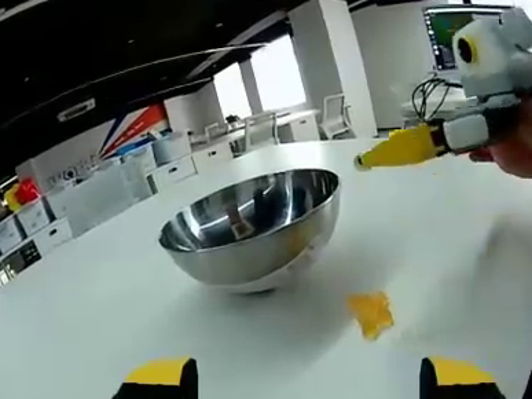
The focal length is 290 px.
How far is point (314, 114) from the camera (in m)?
3.364
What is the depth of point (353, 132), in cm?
373.4
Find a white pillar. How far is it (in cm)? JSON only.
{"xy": [323, 35], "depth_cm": 362.0}
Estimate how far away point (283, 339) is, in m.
0.237
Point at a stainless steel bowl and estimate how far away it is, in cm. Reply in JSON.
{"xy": [244, 216], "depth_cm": 36.9}
